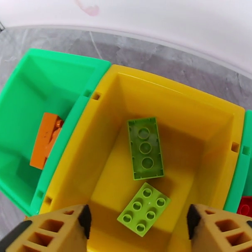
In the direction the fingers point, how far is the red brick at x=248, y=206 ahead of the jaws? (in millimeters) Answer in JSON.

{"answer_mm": 29}

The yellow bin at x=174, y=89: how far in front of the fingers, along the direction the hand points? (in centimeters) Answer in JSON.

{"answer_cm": 7.2}

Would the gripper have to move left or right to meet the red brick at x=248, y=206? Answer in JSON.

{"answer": "right"}

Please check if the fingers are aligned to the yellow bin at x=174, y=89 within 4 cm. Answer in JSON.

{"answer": false}

